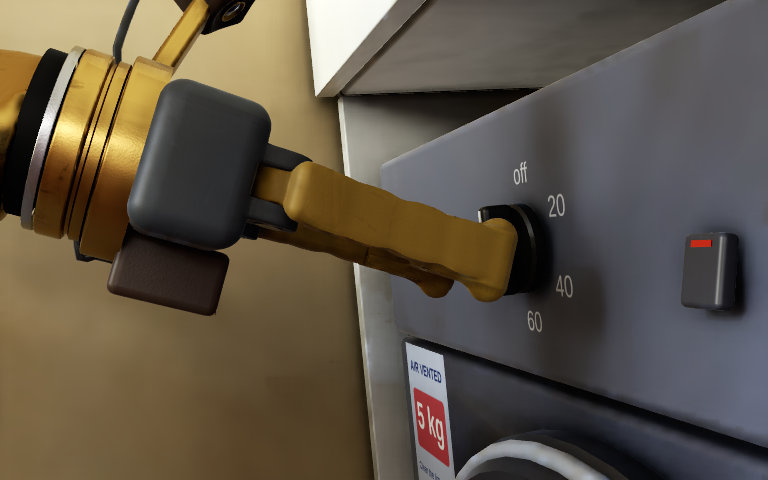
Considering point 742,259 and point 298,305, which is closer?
point 742,259

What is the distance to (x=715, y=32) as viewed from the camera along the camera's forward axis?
0.222 metres

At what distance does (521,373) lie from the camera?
396mm

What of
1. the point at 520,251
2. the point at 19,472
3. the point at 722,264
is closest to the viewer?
the point at 722,264

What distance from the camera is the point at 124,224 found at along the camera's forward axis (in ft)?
0.724

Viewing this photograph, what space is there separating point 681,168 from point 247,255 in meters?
0.439

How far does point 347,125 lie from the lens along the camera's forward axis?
627 millimetres

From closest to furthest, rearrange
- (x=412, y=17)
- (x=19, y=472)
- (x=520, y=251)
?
(x=520, y=251)
(x=412, y=17)
(x=19, y=472)

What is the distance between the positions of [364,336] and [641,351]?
37.5 cm

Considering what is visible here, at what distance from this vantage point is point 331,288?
64.1 centimetres

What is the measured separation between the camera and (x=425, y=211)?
24.6cm

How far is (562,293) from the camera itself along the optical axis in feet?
1.064

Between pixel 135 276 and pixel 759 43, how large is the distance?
7.91 inches

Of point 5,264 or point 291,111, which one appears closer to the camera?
point 5,264

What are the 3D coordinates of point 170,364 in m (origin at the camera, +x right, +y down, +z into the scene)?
(-0.179, 0.104, 0.601)

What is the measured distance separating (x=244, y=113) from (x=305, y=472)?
47.9 centimetres

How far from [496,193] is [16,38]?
0.426 m

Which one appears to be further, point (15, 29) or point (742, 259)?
point (15, 29)

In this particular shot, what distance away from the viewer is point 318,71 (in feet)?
2.005

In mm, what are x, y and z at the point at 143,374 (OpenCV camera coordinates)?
(-199, 111, 595)

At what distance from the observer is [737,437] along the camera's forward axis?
232 mm

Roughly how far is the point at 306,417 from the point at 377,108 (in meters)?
0.279

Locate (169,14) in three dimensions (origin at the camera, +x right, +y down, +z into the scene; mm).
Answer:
(-182, -191, 609)
